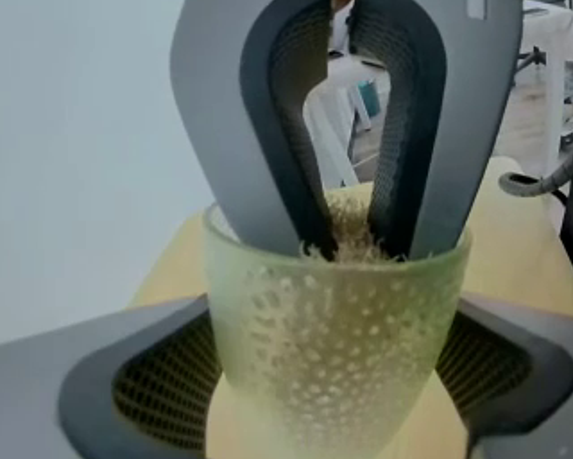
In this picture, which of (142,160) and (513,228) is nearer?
(513,228)

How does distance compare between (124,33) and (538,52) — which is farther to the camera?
(538,52)

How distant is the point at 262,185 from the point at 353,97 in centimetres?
200.9

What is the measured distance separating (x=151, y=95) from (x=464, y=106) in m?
0.618

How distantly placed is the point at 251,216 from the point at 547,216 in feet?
1.050

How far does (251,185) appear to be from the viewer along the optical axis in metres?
0.079

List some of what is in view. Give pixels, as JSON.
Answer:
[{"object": "scrubber", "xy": [355, 217]}, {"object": "translucent yellow-green dimpled cup", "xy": [337, 330]}]

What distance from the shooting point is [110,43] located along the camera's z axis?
0.409m

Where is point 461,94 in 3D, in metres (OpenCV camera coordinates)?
(0.049, -0.036, 0.058)

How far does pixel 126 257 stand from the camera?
0.474 m

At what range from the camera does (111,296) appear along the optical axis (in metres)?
0.444

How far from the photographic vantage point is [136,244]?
0.495 metres

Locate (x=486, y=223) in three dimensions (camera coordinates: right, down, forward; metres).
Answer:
(0.223, 0.003, 0.258)

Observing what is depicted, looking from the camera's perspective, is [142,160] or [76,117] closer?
[76,117]

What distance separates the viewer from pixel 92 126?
409mm

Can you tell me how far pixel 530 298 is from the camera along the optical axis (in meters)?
0.189

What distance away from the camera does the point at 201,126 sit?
75 millimetres

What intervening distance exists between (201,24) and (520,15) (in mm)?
99
